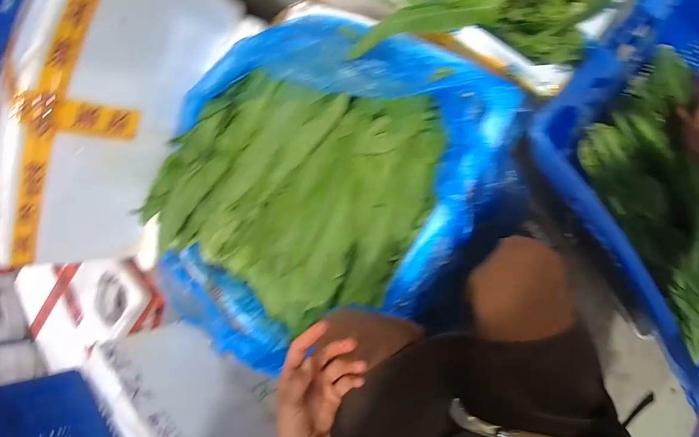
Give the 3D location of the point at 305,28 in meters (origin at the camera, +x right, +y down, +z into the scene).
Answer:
(-0.070, -0.317, 0.554)

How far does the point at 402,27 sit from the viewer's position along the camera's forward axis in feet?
1.66

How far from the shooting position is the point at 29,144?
0.40 m

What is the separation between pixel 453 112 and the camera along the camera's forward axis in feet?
1.61

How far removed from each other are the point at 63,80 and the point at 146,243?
0.44m

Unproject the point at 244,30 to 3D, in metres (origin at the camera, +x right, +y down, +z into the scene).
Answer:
(-0.195, -0.360, 0.620)

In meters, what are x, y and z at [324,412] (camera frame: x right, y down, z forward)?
(-0.026, 0.221, 0.378)

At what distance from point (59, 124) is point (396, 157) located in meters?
0.53

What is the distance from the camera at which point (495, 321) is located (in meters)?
0.35

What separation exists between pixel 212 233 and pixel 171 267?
0.652ft

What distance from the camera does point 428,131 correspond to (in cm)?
54.1

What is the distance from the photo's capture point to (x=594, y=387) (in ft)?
1.14

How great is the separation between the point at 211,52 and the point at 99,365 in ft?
2.11

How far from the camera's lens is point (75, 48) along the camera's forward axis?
0.39m

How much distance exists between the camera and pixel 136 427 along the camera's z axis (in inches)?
19.18

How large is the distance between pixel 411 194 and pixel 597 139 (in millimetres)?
344

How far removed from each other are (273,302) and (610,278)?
0.65 meters

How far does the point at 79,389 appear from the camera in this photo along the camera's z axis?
554mm
